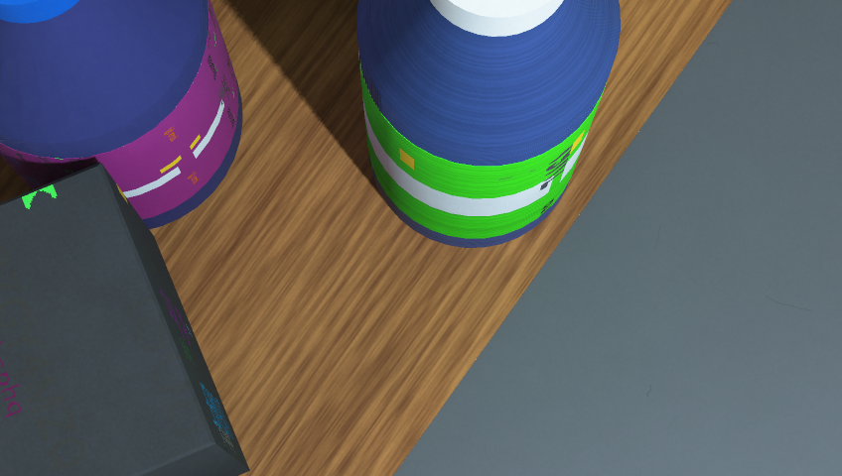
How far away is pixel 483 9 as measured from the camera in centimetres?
38.0

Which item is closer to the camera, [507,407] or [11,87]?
[11,87]

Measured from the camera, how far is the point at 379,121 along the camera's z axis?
0.46m

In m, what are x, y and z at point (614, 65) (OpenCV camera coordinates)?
(0.053, -0.047, 0.562)

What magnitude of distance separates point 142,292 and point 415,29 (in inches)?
3.55

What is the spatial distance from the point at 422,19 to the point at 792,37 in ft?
0.62

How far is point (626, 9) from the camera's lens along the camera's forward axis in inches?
22.21

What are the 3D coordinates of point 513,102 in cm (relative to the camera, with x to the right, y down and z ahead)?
(1.9, -2.7, 41.8)

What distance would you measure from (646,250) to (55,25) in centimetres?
19.7

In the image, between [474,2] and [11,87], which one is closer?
[474,2]

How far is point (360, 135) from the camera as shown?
21.96 inches

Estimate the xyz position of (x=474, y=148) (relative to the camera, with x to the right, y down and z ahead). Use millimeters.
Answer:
(11, -19, 431)

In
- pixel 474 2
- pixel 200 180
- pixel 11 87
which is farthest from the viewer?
pixel 200 180

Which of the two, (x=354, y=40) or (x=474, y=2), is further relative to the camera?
(x=354, y=40)

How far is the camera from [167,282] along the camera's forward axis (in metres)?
0.52

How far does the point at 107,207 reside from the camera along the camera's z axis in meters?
0.46

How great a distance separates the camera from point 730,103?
1.842 ft

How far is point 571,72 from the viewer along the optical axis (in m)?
0.42

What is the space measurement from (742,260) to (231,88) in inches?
5.68

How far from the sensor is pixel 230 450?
492 mm

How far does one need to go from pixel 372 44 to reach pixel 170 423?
3.69 inches

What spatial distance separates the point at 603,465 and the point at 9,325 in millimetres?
172

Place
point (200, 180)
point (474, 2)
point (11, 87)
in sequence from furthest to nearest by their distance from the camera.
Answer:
point (200, 180) → point (11, 87) → point (474, 2)
